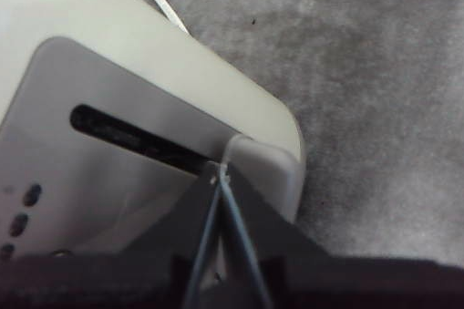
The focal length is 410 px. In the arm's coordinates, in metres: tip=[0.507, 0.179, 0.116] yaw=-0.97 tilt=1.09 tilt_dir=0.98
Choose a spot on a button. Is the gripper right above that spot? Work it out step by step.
Button: at (264, 169)
Going straight down, the gripper lands at: (340, 258)
Error right in the image ≈ -0.004 m
Error up in the image ≈ 0.022 m
Image right, in the arm's axes = (cos(yaw), sin(yaw)) = (cos(-0.97), sin(-0.97)) = (0.565, -0.825)
Image up, in the arm's axes = (-sin(yaw), cos(yaw)) = (0.825, 0.565)
Move = error right · image right + error up · image up = -0.004 · (0.565, -0.825) + 0.022 · (0.825, 0.565) = (0.016, 0.016) m
New position = tip + move = (0.507, 0.179) + (0.016, 0.016) = (0.523, 0.195) m
Distance to move = √(0.016² + 0.016²) = 0.023 m
Lined up (within 0.02 m)? 0.023 ≥ 0.02, so no
